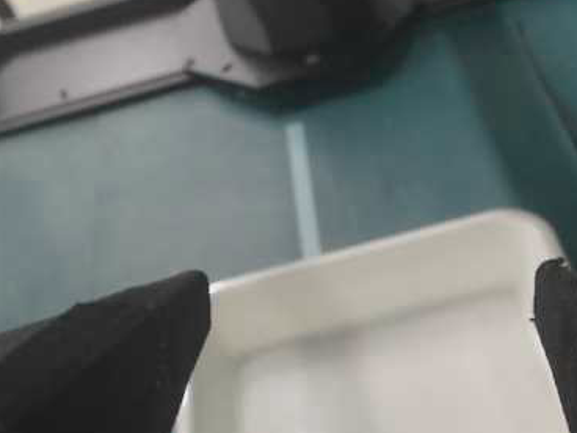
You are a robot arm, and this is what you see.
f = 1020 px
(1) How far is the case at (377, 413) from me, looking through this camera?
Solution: ~56.5 centimetres
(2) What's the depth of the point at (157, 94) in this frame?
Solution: ~90.1 centimetres
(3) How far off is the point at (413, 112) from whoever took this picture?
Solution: ~77.5 centimetres
